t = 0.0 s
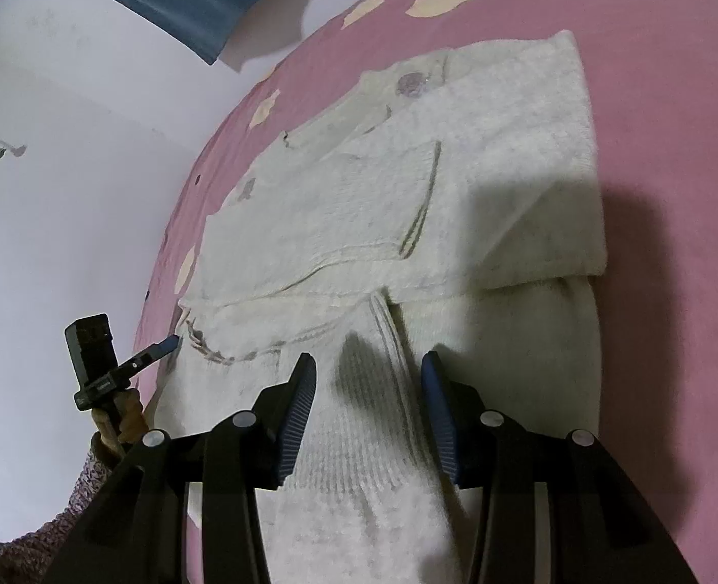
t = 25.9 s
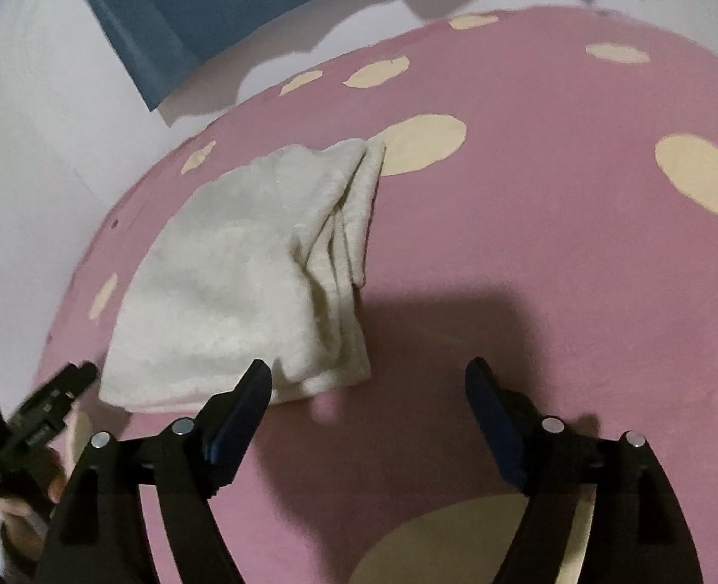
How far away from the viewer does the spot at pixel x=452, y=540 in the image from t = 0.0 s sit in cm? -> approx. 8.3 cm
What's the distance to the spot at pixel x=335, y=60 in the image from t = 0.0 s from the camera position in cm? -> approx. 34.4 cm
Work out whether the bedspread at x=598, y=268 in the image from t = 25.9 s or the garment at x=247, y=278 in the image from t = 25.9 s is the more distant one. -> the garment
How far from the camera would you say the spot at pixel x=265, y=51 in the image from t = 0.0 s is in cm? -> approx. 61.4 cm
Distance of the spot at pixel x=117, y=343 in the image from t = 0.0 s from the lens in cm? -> approx. 83.1 cm
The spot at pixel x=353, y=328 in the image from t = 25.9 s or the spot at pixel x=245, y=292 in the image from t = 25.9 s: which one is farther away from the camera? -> the spot at pixel x=245, y=292 in the image from t = 25.9 s
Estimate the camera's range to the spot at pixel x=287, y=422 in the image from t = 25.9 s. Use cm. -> approx. 14.5 cm
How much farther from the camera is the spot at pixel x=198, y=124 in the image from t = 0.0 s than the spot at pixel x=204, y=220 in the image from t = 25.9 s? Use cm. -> 66.5 cm
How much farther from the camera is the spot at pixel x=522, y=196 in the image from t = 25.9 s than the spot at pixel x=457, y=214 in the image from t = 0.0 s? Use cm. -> 3.1 cm
